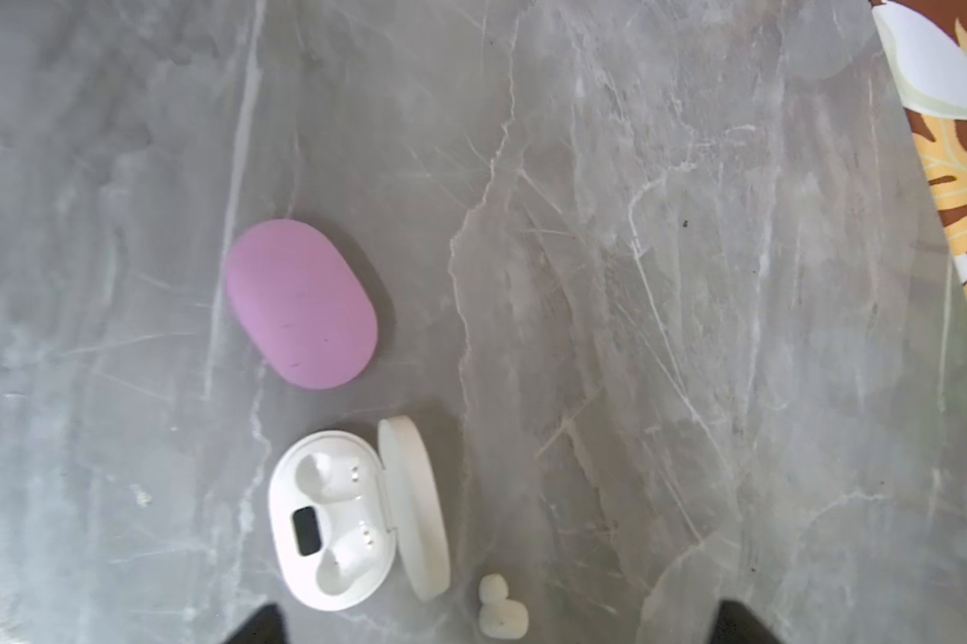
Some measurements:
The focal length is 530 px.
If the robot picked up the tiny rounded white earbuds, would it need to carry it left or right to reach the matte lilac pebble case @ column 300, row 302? Left
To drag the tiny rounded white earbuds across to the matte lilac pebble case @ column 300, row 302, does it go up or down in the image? Up
